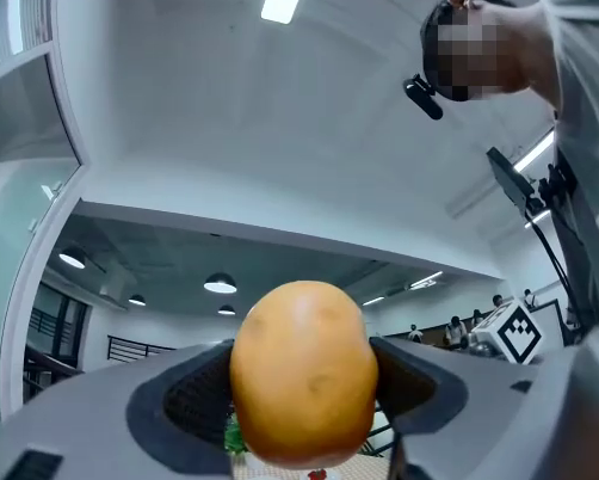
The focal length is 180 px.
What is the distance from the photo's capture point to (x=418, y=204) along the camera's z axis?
9.094 ft

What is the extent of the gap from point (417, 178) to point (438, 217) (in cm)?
85.1

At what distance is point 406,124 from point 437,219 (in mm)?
1759

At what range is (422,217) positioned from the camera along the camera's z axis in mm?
2604

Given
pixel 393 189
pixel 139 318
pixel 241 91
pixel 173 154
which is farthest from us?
pixel 139 318

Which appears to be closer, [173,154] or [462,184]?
[173,154]

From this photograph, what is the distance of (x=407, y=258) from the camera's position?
1.901 meters

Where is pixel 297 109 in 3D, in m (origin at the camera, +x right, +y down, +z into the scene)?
(-0.023, -1.690, 2.061)

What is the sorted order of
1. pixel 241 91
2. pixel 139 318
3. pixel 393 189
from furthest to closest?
pixel 139 318 > pixel 393 189 > pixel 241 91

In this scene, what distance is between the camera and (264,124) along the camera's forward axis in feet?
7.154

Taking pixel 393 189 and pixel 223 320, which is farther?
pixel 223 320

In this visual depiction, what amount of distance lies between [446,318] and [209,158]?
712.8 cm

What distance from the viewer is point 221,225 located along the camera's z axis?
1.316m

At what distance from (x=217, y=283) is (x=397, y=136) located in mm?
3476

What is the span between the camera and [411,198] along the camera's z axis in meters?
2.763

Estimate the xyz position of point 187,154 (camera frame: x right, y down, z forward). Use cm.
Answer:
(-113.8, -89.1, 159.8)

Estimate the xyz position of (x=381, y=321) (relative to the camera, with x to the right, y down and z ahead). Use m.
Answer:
(3.363, 3.323, 6.553)

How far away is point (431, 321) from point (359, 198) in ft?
18.341

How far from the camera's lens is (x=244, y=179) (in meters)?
1.623

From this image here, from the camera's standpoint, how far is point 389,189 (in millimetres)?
2608

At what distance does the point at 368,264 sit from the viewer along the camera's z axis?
16.308 ft

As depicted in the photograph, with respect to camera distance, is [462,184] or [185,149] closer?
[185,149]

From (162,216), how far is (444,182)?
4268 mm
